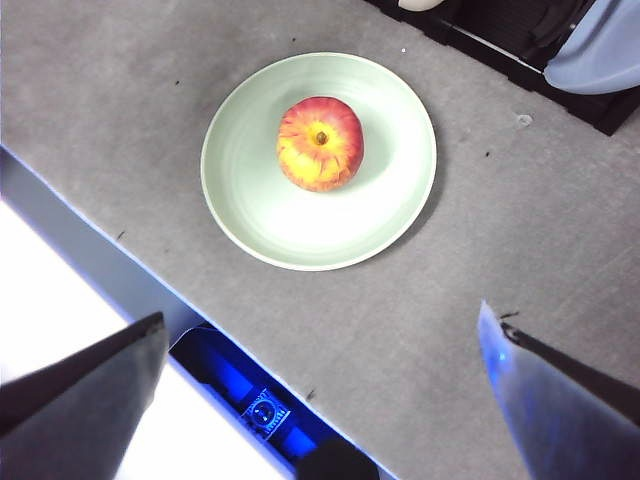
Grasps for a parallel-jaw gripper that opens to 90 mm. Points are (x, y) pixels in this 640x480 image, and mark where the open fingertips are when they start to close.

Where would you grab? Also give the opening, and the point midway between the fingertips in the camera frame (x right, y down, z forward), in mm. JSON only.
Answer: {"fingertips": [[268, 164], [375, 137]], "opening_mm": 90, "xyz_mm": [-5, -71, 367]}

